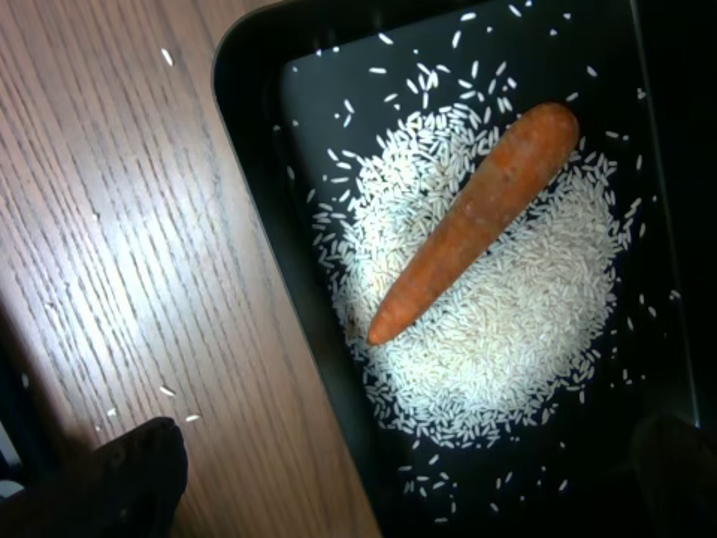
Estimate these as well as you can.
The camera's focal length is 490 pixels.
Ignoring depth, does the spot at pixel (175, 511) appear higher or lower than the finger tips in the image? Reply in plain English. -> The spot at pixel (175, 511) is lower in the image.
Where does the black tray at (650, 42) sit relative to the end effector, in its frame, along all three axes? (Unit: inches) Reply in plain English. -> 4.2 inches right, 2.7 inches up and 6.4 inches forward in the gripper frame.
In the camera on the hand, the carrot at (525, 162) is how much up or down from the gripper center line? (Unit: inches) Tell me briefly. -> I'd say 1.0 inches up.
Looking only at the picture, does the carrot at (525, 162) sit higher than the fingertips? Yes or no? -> Yes.
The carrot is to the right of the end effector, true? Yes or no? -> Yes.
